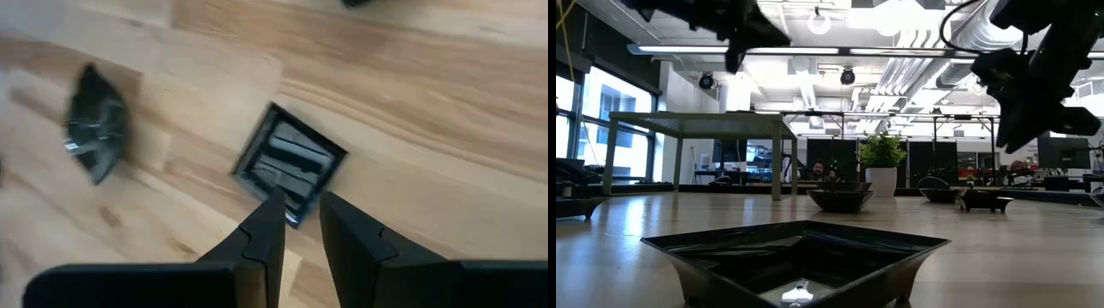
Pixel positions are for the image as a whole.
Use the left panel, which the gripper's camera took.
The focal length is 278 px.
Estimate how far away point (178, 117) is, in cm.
23.8
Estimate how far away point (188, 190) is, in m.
0.24
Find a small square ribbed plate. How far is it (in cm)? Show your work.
Pixel: (291, 165)
Edges: (262, 199), (310, 126)
Span in the image = sqrt((310 - 262)^2 + (199 - 126)^2) = 87 px
Real span ≈ 6.1 cm
Distance from the camera = focal length * real span / span in the image = 278 * 6.1 / 87 = 19.5 cm
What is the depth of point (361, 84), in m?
0.17
